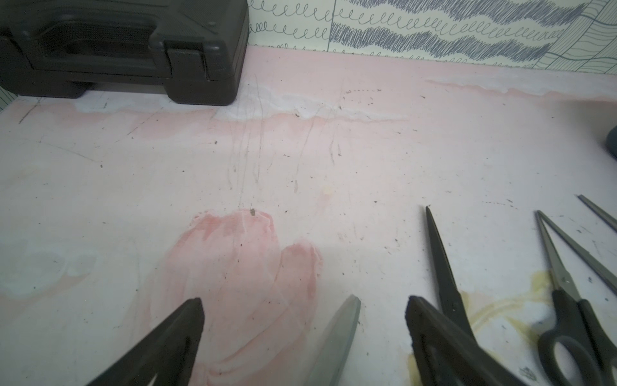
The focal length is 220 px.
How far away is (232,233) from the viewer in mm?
166

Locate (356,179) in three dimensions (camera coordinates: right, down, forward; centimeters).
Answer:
(5.0, -0.7, 20.8)

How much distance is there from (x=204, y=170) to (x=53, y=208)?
4.34 inches

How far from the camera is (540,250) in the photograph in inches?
7.13

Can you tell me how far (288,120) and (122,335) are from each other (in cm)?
21.4

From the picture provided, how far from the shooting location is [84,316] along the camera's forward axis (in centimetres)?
13.0

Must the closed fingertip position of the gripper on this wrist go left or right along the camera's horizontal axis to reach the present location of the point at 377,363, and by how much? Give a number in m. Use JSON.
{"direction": "right", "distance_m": 0.044}

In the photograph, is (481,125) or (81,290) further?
(481,125)

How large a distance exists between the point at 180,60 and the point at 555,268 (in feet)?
1.195

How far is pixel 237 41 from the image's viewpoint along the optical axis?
24.3cm

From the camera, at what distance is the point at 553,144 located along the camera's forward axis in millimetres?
265

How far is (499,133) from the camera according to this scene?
0.883 feet

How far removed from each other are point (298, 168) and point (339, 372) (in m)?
0.146

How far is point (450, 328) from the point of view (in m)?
0.075

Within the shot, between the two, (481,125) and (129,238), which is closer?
(129,238)

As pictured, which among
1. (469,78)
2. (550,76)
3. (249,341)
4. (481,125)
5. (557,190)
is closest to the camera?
(249,341)

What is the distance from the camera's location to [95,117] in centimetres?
22.4

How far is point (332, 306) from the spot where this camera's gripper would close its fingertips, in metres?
0.058

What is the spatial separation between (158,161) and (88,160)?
59mm

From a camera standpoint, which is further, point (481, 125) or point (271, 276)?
point (481, 125)

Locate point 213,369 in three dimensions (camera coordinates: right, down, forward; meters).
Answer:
(-0.051, 0.095, 0.121)

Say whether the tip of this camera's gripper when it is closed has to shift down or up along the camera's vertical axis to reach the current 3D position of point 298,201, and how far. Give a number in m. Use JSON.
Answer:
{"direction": "up", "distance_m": 0.040}

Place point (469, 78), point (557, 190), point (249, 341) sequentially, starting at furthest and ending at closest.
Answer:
point (469, 78) > point (557, 190) > point (249, 341)

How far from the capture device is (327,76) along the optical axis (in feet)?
1.014

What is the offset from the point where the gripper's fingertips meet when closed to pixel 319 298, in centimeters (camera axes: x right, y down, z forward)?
(1.0, 1.9, 5.1)

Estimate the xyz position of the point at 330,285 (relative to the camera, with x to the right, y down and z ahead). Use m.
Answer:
(0.018, 0.064, 0.152)

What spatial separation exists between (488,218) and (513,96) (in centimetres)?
25.1
